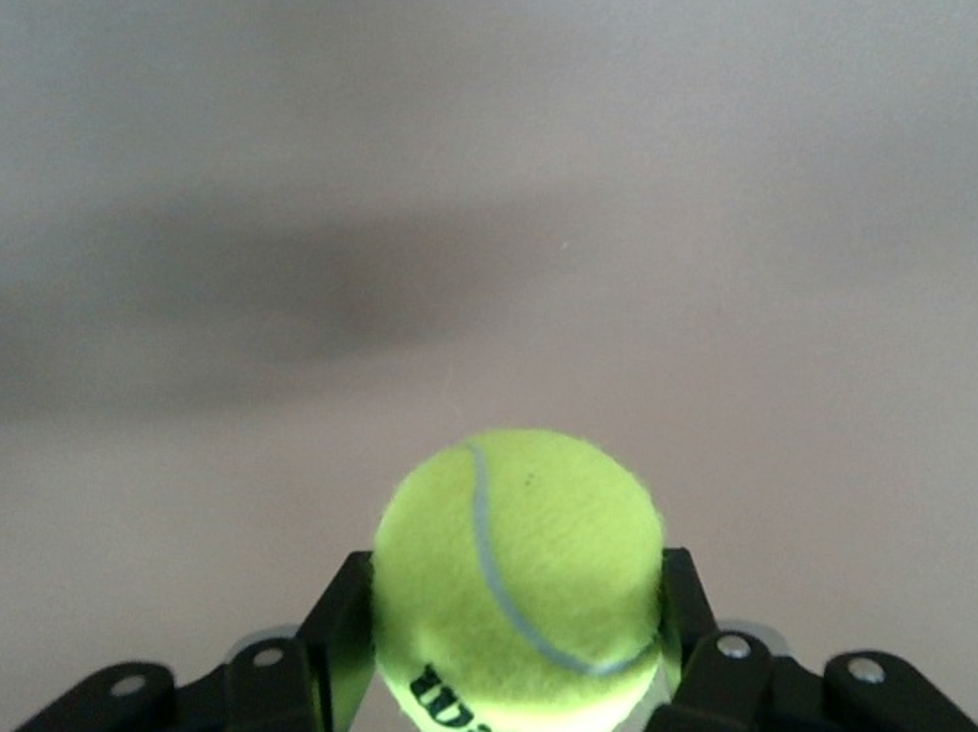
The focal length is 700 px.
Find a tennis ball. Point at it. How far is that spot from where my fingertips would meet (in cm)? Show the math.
Where the fingertips would meet: at (519, 577), depth ≈ 16.4 cm
Tennis ball: at (518, 544), depth ≈ 12.4 cm
Ahead = object depth − fingertip depth = 12.4 − 16.4 = -4.0 cm
Right of the fingertips ≈ 0.3 cm
Down from the fingertips ≈ -2.0 cm
Straight-line distance = √(ahead² + right² + down²) = √((-4.0)² + 0.3² + (-2.0)²) = 4.5 cm
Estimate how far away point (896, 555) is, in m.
0.487
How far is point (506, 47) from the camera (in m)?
0.294
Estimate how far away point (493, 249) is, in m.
0.340
